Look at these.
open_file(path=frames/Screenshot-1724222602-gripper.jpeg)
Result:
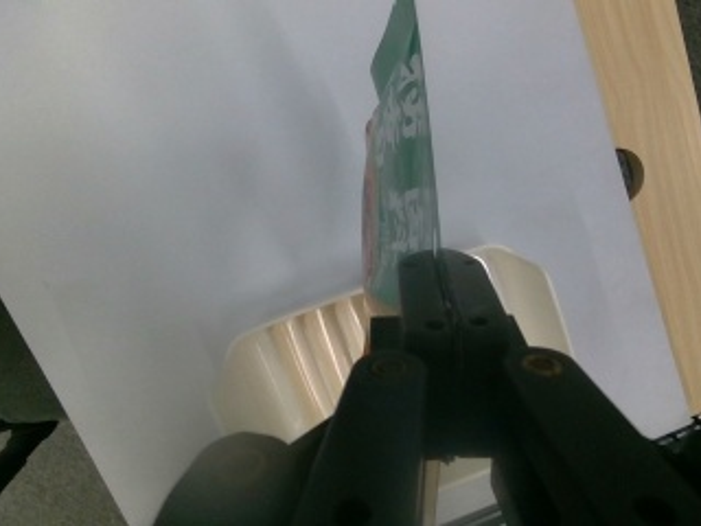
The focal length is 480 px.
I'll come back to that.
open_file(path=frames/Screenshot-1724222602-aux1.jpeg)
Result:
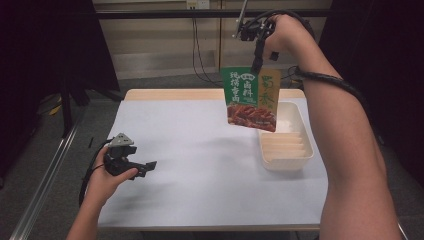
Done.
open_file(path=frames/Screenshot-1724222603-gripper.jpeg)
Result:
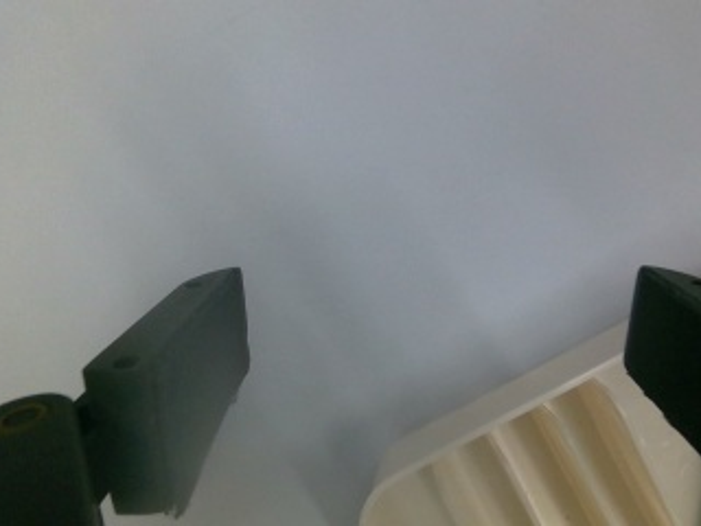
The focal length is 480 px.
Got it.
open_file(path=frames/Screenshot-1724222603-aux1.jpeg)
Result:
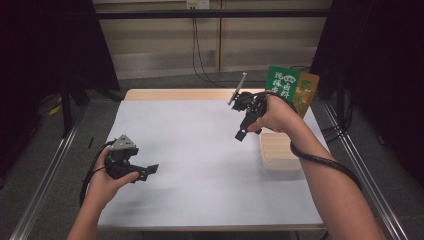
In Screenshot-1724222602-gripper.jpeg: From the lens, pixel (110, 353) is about 16.0 in away.
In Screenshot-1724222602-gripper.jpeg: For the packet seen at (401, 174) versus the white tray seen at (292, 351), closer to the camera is the packet.
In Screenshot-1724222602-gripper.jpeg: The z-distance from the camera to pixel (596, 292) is 15.4 in.
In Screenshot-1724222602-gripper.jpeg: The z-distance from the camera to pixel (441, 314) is 3.5 in.
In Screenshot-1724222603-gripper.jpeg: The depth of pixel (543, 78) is 8.4 in.
